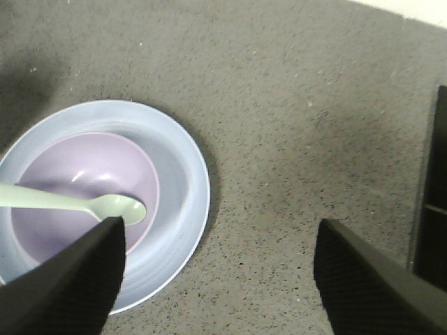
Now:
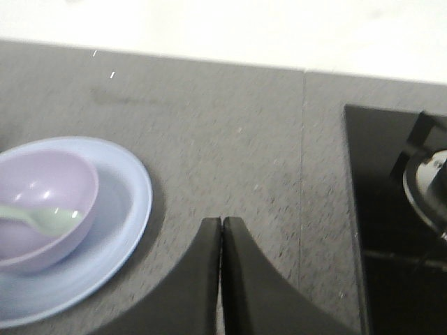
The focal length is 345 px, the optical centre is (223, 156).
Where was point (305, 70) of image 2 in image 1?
[405, 16]
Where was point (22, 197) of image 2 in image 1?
[80, 173]
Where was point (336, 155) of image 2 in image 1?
[415, 158]
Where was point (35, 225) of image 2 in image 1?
[97, 219]
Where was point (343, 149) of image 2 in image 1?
[424, 150]
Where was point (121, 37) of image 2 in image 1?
out of view
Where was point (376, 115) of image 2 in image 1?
out of view
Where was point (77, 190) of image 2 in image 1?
[135, 175]
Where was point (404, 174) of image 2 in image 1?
out of view
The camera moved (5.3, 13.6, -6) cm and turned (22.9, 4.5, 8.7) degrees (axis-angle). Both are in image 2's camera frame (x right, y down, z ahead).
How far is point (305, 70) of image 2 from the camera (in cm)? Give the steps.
In image 1: (405, 16)
Lens distortion: small
Without the rotation = (405, 16) rotated by (-22.9, -4.5, -8.7) degrees = (348, 142)
Parallax in y = 142 - 70 = 72 px
Pixels from centre = 142 - 156 = -14 px
Depth = (focal length × move down - pixels from centre × move ahead) / parallax = (345 × 13.6 - (-14) × (-6)) / 72 = (4692 - 84) / 72 = 4608 / 72 = 64.0 cm
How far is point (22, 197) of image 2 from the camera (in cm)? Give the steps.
In image 1: (80, 173)
Lens distortion: small
Without the rotation = (80, 173) rotated by (-22.9, -4.5, -8.7) degrees = (43, 355)
Parallax in y = 355 - 197 = 158 px
Pixels from centre = 355 - 156 = 199 px
Depth = (focal length × move down - pixels from centre × move ahead) / parallax = (345 × 13.6 - 199 × (-6)) / 158 = (4692 - (-1194)) / 158 = 5886 / 158 = 37.3 cm
